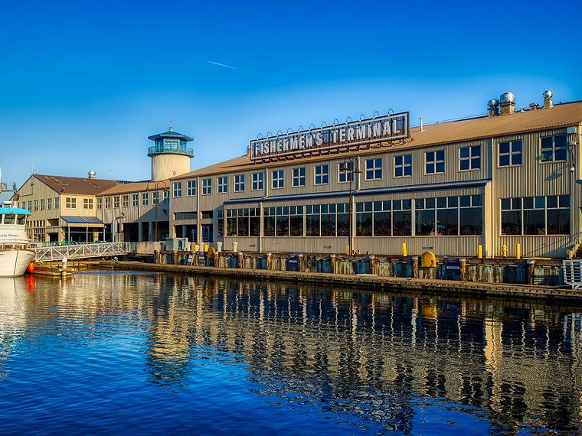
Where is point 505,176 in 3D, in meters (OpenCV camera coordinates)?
(14.31, -2.78, 39.07)

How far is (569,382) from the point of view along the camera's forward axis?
1556 centimetres

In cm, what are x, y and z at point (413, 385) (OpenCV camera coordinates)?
(319, 439, 1528)

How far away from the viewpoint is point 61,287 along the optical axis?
40347 millimetres

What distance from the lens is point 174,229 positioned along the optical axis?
68.1 meters

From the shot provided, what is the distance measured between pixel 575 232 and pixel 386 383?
25422 mm

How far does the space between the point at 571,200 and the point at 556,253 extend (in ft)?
11.1

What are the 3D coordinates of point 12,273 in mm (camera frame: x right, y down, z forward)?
(-23210, 4629, 48081)

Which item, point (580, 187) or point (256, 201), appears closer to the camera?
point (580, 187)

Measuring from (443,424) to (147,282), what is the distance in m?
35.7

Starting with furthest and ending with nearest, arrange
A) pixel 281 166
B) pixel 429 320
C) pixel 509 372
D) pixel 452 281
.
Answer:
1. pixel 281 166
2. pixel 452 281
3. pixel 429 320
4. pixel 509 372

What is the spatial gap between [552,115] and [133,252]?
155 ft

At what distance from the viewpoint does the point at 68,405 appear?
44.4 ft

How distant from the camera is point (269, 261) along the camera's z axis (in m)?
49.2

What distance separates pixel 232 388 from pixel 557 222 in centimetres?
2860

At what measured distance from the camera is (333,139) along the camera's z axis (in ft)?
169

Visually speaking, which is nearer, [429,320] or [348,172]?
[429,320]

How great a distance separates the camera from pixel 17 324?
24.4 metres

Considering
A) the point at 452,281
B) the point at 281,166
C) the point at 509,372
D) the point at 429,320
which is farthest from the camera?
the point at 281,166

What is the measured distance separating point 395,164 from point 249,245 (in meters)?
17.7

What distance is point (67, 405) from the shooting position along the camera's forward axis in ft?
44.6

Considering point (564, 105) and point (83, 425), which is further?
point (564, 105)

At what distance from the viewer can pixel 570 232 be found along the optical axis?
1417 inches
